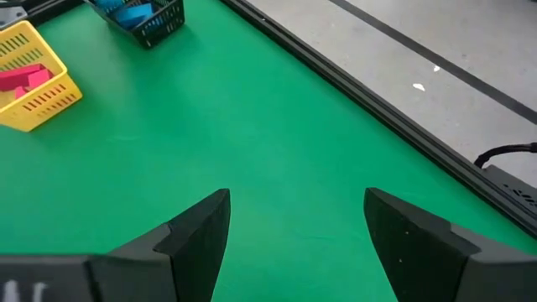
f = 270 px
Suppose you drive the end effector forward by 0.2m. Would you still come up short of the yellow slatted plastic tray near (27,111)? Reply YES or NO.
YES.
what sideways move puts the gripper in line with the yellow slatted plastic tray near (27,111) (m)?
Left 0.333m.
